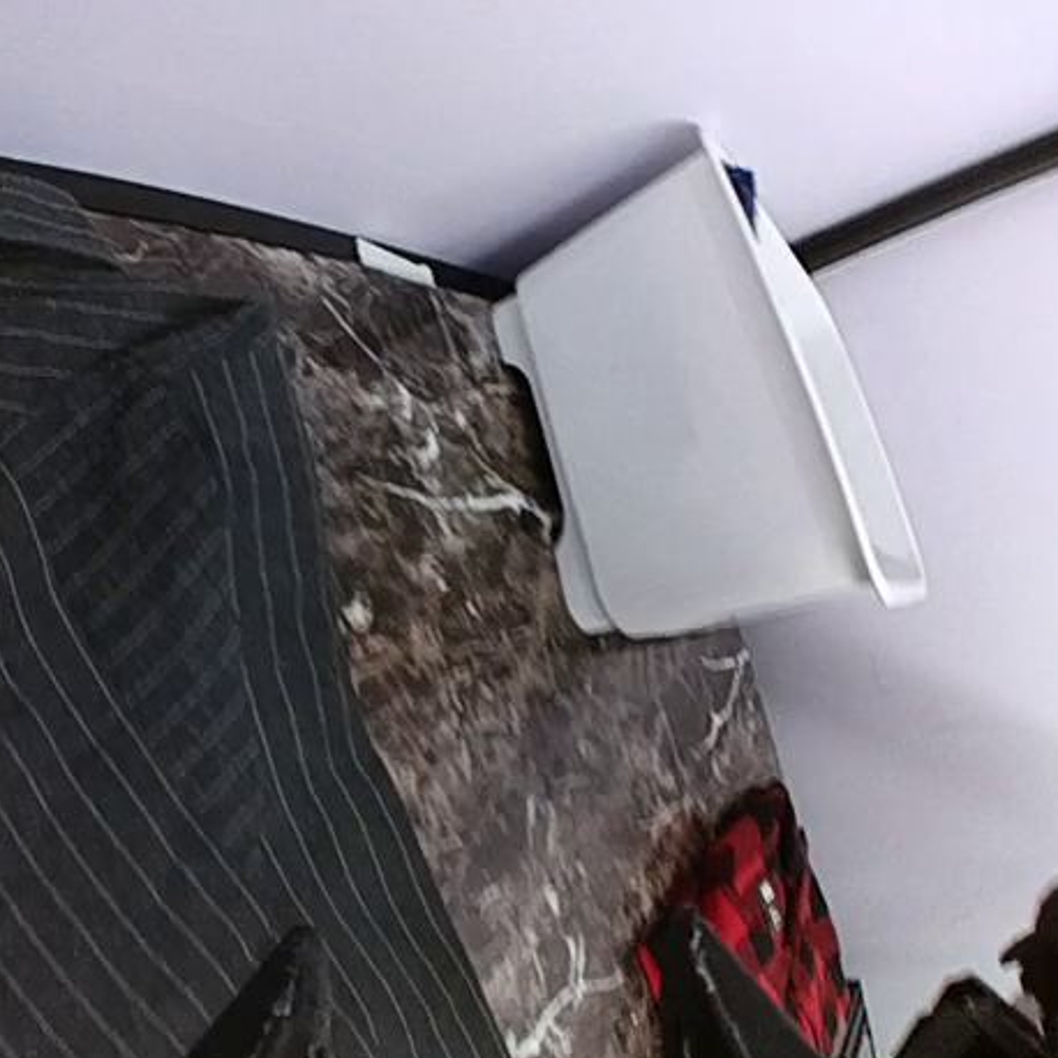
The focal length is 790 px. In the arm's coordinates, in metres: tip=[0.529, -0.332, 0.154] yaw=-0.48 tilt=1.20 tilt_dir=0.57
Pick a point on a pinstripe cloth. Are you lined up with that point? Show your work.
Pinstripe cloth: at (70, 761)
Where the gripper would land, going straight down: (79, 927)
Gap right in the image ≈ -0.007 m
Gap up in the image ≈ 0.042 m
Image right, in the arm's axes = (cos(yaw), sin(yaw)) = (cos(-0.48), sin(-0.48)) = (0.887, -0.462)
Image up, in the arm's axes = (-sin(yaw), cos(yaw)) = (0.462, 0.887)
Move = gap right · image right + gap up · image up = -0.007 · (0.887, -0.462) + 0.042 · (0.462, 0.887) = (0.013, 0.040) m
Goal = tip + move = (0.529, -0.332) + (0.013, 0.040) = (0.542, -0.292) m
Distance to move = √(0.013² + 0.040²) = 0.042 m
Lined up (within 0.02 m)? 0.042 ≥ 0.02, so no
